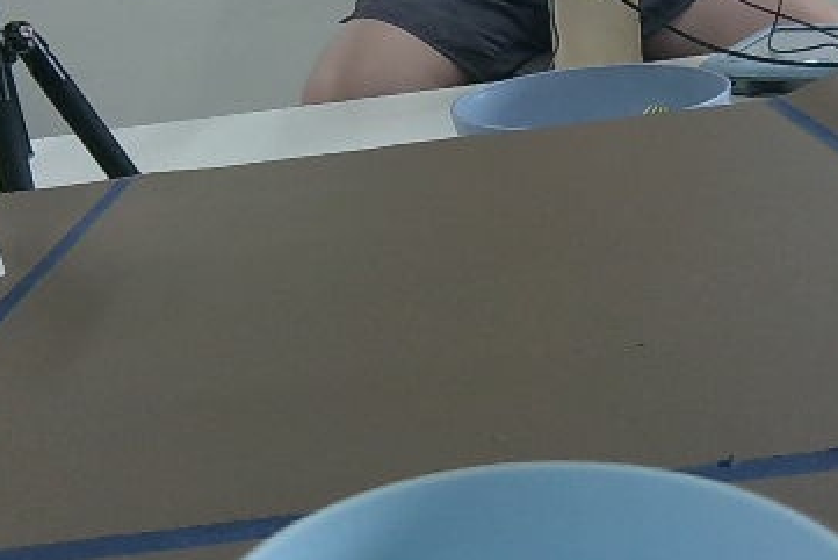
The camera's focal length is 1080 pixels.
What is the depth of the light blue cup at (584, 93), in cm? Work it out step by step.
Real span ≈ 19.8 cm
Edges: (451, 110), (725, 77)
Span in the image = sqrt((725 - 451)^2 + (110 - 77)^2) = 276 px
Depth = focal length * real span / span in the image = 1080 * 19.8 / 276 = 77.5 cm
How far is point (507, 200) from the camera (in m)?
0.535
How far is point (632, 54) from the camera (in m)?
1.246
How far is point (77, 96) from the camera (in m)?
0.855
